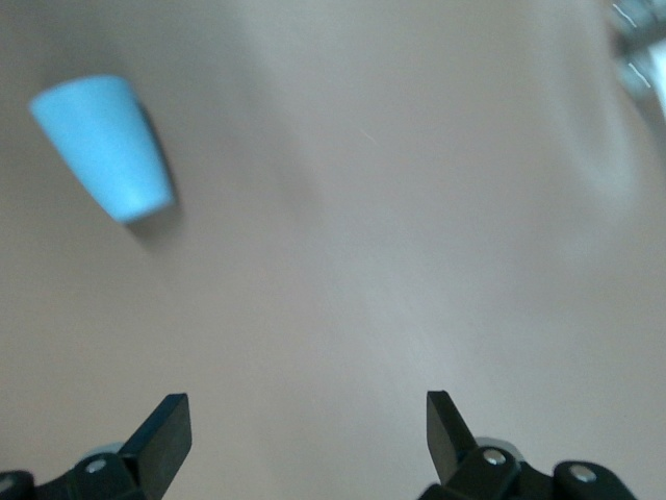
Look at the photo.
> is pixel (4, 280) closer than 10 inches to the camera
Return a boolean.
false
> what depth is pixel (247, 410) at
approx. 16.6 inches
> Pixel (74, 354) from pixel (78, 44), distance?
approx. 11.7 inches
